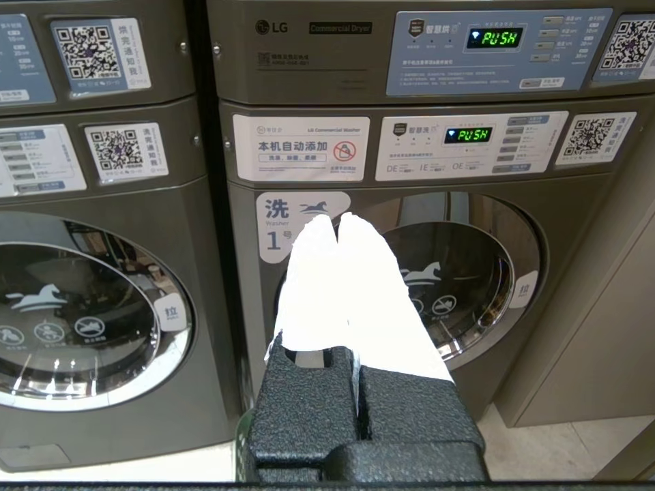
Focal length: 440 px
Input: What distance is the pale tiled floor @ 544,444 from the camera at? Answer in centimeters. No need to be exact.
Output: I'd say 126 cm.
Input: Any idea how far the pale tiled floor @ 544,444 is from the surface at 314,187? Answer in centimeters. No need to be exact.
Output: roughly 107 cm
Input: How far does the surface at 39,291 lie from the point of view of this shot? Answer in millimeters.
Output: Around 739 mm.
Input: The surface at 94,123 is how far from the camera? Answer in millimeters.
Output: 569 mm.
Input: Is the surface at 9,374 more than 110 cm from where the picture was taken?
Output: No
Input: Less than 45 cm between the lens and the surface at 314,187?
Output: No
